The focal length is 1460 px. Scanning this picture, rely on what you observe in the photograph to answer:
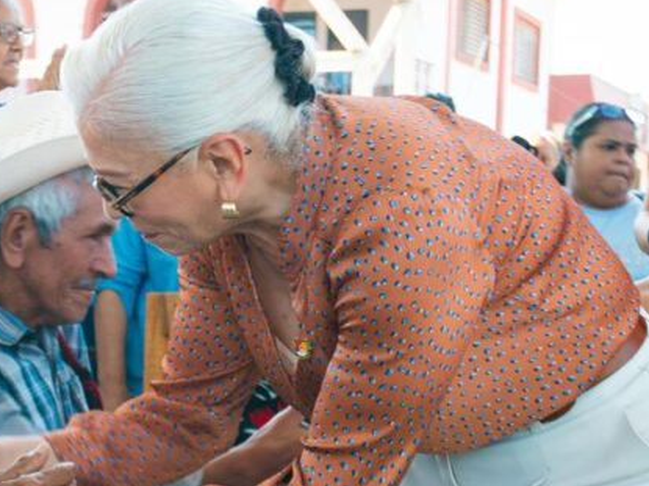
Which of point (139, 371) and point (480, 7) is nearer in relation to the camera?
point (139, 371)

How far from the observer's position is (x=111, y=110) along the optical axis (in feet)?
6.83

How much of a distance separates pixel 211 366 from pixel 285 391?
0.16 meters

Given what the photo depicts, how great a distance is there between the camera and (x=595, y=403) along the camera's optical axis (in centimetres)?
230

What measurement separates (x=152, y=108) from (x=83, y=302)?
1.07m

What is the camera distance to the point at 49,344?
311 centimetres

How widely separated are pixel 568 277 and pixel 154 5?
0.74 metres

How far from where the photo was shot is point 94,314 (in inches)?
151

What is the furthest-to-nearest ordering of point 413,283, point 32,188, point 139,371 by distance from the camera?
point 139,371 > point 32,188 > point 413,283

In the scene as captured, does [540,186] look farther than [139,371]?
No

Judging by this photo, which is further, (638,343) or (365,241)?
(638,343)

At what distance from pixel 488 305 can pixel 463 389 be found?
0.43ft

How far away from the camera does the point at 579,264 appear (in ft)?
7.53

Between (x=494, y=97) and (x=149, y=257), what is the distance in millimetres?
18040

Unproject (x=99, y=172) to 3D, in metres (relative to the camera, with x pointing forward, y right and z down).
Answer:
(2.15, -0.33, -0.11)

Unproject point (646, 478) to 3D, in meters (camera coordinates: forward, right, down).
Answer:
(2.34, 0.49, 0.37)

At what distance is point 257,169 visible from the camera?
2.14 m

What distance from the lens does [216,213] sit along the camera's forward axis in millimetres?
2144

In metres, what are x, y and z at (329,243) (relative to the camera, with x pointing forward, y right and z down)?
(2.10, 0.00, 0.00)

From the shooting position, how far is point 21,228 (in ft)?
9.62

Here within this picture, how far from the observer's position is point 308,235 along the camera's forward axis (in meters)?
2.13

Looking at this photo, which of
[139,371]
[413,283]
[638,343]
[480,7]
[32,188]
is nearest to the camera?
[413,283]

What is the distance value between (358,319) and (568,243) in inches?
16.7
